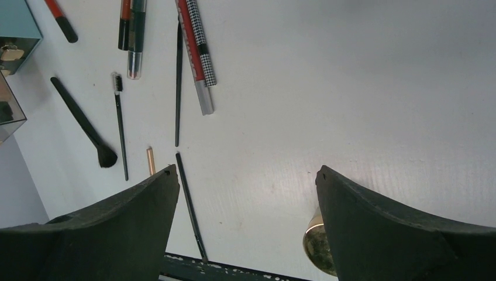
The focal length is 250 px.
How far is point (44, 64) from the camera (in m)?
0.453
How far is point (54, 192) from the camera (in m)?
0.592
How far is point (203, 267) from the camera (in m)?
0.392
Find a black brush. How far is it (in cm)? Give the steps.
Pixel: (107, 156)
Edges: (68, 91), (111, 166)
Size in the image = √((111 - 68)² + (166 - 91)²) = 86 px
Actual size ≈ 15.6 cm
Distance = focal length × actual size / size in the image = 250 × 15.6 / 86 = 45.3 cm
